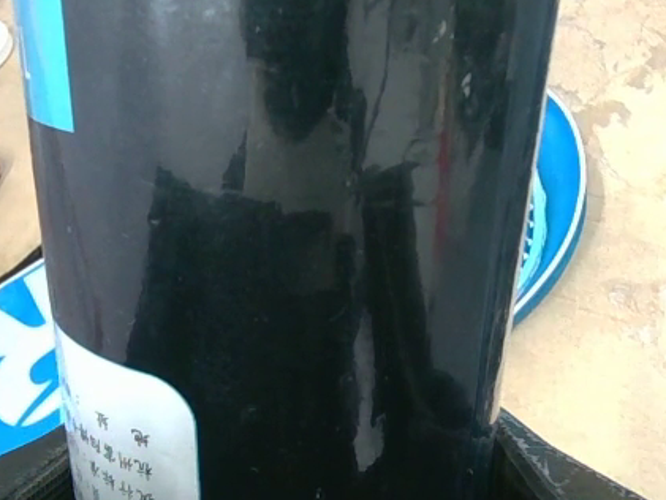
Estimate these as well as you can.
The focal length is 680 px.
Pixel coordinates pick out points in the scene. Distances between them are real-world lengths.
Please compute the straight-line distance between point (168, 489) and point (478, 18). 63 millimetres
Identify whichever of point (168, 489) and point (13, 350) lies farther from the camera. point (13, 350)
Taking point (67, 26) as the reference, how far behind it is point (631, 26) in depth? 376 millimetres
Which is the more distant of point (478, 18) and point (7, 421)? point (7, 421)
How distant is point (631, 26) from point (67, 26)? 452 millimetres
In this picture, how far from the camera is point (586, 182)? 394 millimetres
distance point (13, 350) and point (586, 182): 368 millimetres
